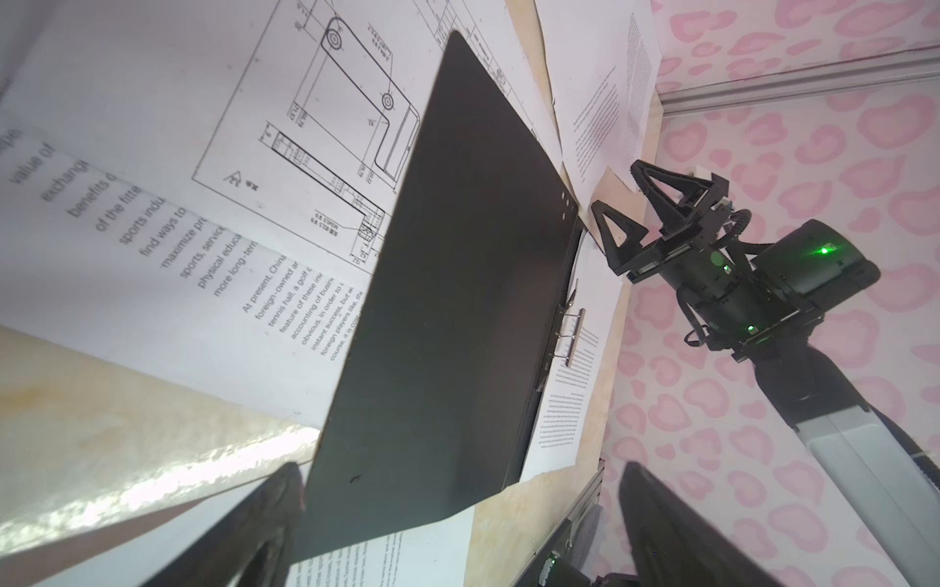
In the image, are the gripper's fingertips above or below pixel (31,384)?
below
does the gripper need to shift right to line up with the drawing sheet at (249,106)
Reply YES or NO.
NO
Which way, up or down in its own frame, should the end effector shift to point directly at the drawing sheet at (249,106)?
up
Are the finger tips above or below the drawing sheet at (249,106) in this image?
below
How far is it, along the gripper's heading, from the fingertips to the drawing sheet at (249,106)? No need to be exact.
9 centimeters
